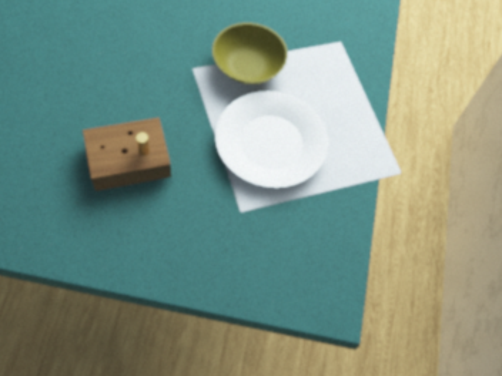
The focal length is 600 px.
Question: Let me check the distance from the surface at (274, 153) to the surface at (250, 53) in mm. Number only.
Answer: 184

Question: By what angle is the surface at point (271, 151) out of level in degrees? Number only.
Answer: 0

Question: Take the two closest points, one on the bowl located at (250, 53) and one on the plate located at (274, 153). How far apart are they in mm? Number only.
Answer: 12

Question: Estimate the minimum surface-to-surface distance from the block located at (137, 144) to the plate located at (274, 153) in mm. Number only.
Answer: 71

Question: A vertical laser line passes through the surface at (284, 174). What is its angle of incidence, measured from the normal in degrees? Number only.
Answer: 21

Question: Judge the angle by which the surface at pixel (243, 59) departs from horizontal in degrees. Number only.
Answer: 0

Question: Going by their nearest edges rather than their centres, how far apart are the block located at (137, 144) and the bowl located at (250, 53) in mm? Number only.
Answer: 124

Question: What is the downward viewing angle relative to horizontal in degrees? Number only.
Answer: 61

